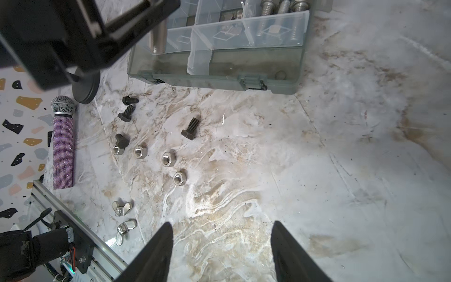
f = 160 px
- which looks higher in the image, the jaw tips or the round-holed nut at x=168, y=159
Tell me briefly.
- The round-holed nut at x=168, y=159 is higher in the image.
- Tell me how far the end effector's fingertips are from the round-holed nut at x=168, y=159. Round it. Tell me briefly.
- Around 23 cm to the round-holed nut at x=168, y=159.
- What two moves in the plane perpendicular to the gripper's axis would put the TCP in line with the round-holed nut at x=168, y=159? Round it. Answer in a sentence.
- The gripper should go 10 cm to the left and 7 cm down.
